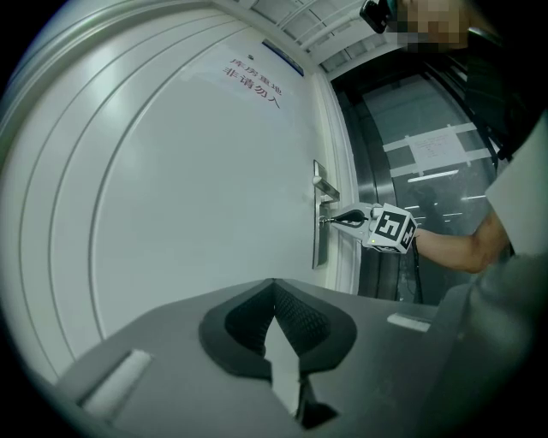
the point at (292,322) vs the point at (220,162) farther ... point at (220,162)
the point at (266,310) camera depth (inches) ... 3.6
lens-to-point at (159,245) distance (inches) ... 5.2
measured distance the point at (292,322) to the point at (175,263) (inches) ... 6.2
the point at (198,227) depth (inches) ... 6.6
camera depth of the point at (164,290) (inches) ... 5.0
